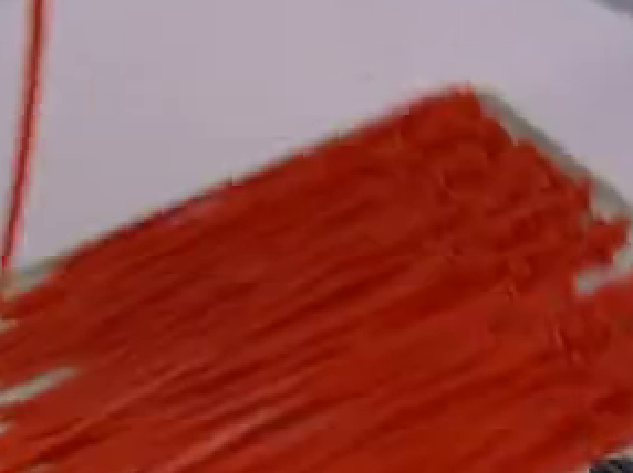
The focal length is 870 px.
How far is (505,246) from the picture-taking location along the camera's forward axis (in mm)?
475

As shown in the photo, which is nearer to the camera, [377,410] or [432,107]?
[377,410]

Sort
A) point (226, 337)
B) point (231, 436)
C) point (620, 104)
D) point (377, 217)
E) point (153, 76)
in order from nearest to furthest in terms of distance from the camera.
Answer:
point (231, 436) < point (226, 337) < point (377, 217) < point (620, 104) < point (153, 76)

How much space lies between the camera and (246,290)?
478mm

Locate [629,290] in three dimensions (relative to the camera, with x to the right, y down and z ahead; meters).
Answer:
(0.146, 0.025, 0.445)

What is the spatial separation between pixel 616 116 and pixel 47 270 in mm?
356

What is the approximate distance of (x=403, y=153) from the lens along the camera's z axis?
53.6 centimetres

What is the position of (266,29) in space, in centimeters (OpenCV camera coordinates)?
(-4.0, -16.4, 68.4)

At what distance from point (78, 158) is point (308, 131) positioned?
165 mm

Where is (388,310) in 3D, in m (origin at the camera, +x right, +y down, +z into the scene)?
(0.035, 0.037, 0.454)

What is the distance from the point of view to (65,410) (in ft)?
1.444

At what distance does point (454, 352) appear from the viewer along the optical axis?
0.430m

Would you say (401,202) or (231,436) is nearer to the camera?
(231,436)

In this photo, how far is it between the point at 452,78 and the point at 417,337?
22.9 centimetres

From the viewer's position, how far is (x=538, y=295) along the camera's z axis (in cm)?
45.1

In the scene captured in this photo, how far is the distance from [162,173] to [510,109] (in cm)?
22.3

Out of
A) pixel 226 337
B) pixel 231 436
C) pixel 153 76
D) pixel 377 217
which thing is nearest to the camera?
pixel 231 436

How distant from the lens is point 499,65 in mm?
607

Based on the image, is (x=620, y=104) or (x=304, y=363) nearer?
(x=304, y=363)

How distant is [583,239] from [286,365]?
167 millimetres

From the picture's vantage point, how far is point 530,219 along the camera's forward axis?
1.592 ft

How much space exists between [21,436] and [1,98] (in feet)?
1.130

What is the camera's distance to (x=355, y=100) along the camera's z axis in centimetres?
60.2
